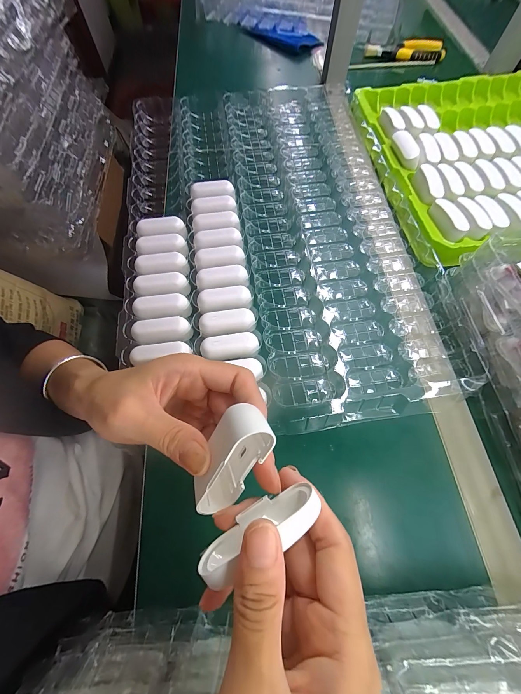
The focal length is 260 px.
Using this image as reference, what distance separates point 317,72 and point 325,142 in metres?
0.274

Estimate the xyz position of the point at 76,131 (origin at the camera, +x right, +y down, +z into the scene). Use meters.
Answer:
(-0.541, -0.633, 0.777)

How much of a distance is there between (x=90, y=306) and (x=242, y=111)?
2.619 ft

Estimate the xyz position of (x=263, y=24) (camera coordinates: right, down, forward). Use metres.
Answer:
(0.007, -0.782, 0.643)

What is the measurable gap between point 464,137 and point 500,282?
1.010 ft

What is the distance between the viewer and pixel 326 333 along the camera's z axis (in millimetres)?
317

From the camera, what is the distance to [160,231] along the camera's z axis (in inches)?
13.71

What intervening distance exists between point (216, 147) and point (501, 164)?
1.470 feet

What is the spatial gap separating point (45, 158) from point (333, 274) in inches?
30.57

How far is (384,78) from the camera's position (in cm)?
58.8

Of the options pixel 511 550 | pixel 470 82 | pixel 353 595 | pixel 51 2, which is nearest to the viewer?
pixel 353 595

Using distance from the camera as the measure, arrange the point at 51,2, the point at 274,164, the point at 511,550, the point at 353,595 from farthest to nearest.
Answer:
the point at 51,2, the point at 274,164, the point at 511,550, the point at 353,595

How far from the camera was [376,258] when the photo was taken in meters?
0.360

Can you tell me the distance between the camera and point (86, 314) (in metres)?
0.951

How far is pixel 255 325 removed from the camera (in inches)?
11.79

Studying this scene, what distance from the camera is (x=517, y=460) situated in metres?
0.266

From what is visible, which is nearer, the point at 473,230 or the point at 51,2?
the point at 473,230

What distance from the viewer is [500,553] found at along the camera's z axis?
239 millimetres

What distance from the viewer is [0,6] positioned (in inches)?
20.62

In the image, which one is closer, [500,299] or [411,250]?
[500,299]

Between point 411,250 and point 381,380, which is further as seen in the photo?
point 411,250

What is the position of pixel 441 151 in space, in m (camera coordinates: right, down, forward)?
(0.275, -0.297, 0.403)

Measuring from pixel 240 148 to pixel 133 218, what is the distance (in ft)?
0.737
